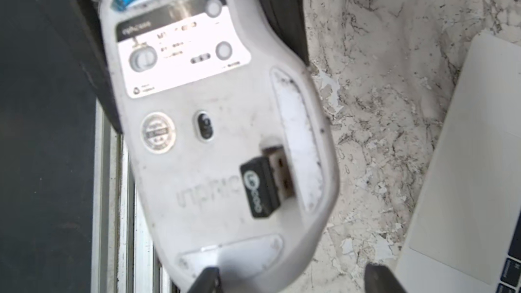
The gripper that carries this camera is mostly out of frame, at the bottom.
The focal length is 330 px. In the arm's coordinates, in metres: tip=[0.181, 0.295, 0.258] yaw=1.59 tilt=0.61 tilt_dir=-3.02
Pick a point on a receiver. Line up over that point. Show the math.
Receiver: at (268, 183)
Where the gripper would land: (288, 289)
Error right in the picture ~ -0.004 m
Error up in the picture ~ 0.029 m
Picture right, in the arm's axes = (cos(yaw), sin(yaw)) = (cos(1.59), sin(1.59)) = (-0.019, 1.000)
Picture up, in the arm's axes = (-sin(yaw), cos(yaw)) = (-1.000, -0.019)
Move = error right * picture right + error up * picture up = -0.004 * (-0.019, 1.000) + 0.029 * (-1.000, -0.019) = (-0.029, -0.005) m
New position = tip + move = (0.181, 0.295) + (-0.029, -0.005) = (0.152, 0.290) m
Distance to move = sqrt((-0.029)**2 + (-0.005)**2) = 0.029 m
Lined up before moving (within 0.02 m)? 0.029 >= 0.02, so no
